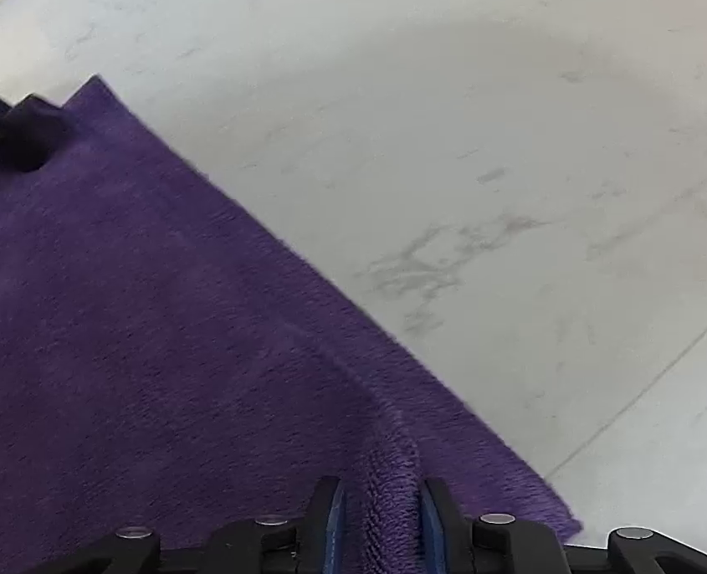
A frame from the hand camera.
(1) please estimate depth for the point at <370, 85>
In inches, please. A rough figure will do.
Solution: Close to 12 inches.
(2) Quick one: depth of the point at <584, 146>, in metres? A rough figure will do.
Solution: 0.27 metres or so.
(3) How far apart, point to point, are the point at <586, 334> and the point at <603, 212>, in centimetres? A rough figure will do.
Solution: About 6 centimetres.
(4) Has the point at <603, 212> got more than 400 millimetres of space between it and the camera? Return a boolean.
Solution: false
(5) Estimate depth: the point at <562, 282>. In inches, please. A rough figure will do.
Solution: I'd say 9 inches.
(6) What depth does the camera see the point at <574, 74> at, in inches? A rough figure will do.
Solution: Roughly 12 inches.
